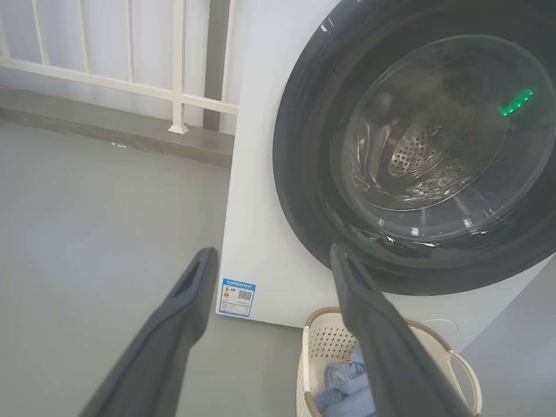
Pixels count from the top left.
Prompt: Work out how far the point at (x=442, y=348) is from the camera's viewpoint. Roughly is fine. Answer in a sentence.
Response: It's 52 cm away.

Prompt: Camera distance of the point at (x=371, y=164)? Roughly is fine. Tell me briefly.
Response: 44 cm or so.

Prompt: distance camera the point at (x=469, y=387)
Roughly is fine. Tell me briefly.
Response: Roughly 46 cm.

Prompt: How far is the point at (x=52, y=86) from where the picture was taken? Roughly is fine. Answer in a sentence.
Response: The camera is 114 cm from the point at (x=52, y=86).

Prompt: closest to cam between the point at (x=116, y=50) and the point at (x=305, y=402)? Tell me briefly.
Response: Closer: the point at (x=305, y=402)

